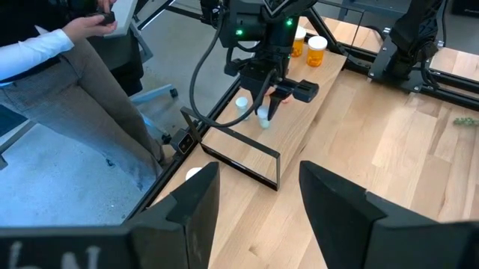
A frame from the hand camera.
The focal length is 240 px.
Input: How far past the fingertips, in the pointing direction, is the white bottle at (260, 115)?
Output: Around 39.3cm to go.
